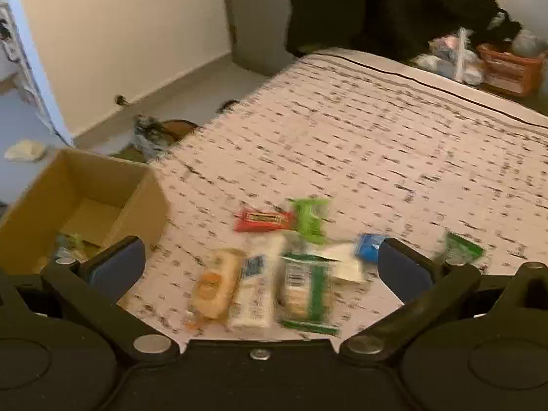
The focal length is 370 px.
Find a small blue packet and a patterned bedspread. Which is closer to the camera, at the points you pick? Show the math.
Small blue packet: at (369, 246), depth ≈ 35.2 cm
Patterned bedspread: at (420, 142), depth ≈ 49.7 cm
Comparison: 35.2 < 49.7
Closer to the camera: small blue packet
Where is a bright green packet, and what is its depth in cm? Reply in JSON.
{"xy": [310, 217], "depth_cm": 39.7}
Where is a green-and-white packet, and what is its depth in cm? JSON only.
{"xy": [306, 292], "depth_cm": 31.1}
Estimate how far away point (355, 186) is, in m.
0.454
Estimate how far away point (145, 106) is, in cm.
149.9
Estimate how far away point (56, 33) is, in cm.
110.7
